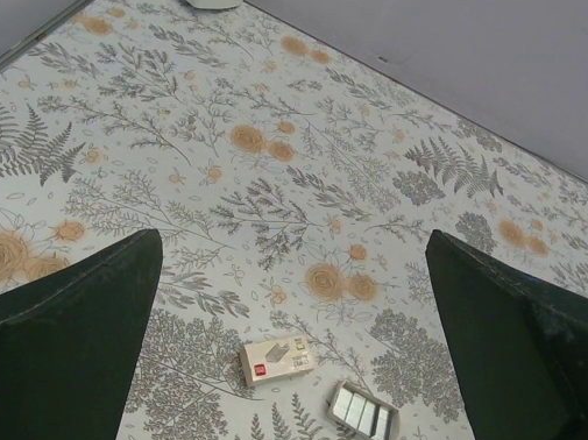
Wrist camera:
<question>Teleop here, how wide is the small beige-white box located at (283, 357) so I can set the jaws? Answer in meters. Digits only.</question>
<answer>0.029</answer>
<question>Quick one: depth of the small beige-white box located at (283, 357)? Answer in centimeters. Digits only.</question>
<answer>36.8</answer>
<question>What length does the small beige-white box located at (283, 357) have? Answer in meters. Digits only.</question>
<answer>0.056</answer>
